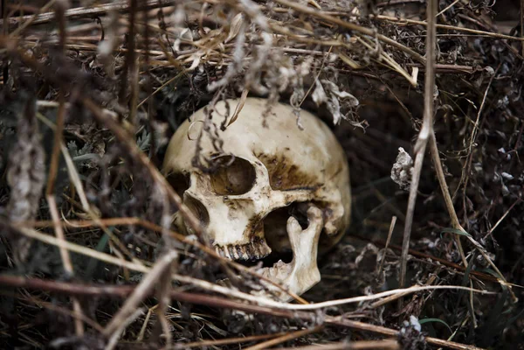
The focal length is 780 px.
(1) Can the hand, opened 6.7 centimeters, get around the human skull at (263, 185)?
Solution: Nope
(2) Please determine how far apart the thin twig at (140, 292) and the human skull at (263, 185) are.
Solution: 22 centimeters
(3) the thin twig at (140, 292), width
Solution: 1 centimeter
(4) nearer the camera? the human skull at (263, 185) or the thin twig at (140, 292)
Solution: The thin twig
